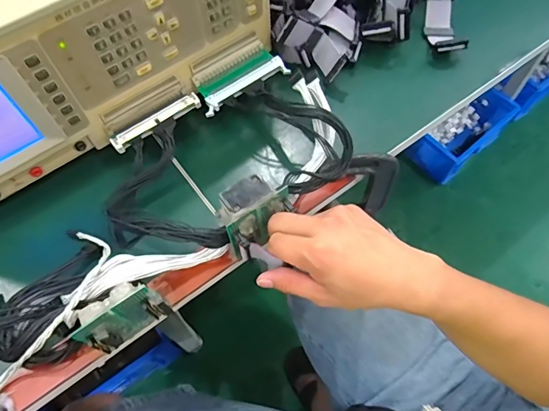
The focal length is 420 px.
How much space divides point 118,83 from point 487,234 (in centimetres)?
116.4

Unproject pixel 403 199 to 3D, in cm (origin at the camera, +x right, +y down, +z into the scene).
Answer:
(38.7, -1.8, 126.3)

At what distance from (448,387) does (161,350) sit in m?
0.80

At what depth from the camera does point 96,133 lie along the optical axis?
17.41 inches

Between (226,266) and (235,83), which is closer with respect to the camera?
(226,266)

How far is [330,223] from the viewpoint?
33.4 centimetres

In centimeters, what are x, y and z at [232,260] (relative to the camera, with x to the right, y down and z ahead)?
(-4.0, 5.3, 41.4)

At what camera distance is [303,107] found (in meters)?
0.43

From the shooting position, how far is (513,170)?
136.6 cm

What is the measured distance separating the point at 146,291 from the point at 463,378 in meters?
0.36

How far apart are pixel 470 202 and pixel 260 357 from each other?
2.516 feet

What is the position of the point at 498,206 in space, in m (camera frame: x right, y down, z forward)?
(0.682, 0.004, 1.274)

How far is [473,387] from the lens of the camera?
47.0cm

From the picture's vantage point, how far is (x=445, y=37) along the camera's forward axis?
21.83 inches

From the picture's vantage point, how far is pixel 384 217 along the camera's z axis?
1.22 m

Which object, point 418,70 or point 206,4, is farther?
point 418,70

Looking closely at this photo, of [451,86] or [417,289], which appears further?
[451,86]

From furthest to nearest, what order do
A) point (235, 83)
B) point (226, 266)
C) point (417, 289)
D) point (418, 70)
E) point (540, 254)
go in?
point (540, 254) > point (418, 70) > point (235, 83) > point (226, 266) > point (417, 289)

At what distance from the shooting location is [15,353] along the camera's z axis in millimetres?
348

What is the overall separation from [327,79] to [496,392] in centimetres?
40.5

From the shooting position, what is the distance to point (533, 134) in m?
1.44

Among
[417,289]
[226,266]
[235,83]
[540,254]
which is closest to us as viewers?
[417,289]

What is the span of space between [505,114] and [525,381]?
1.15 m
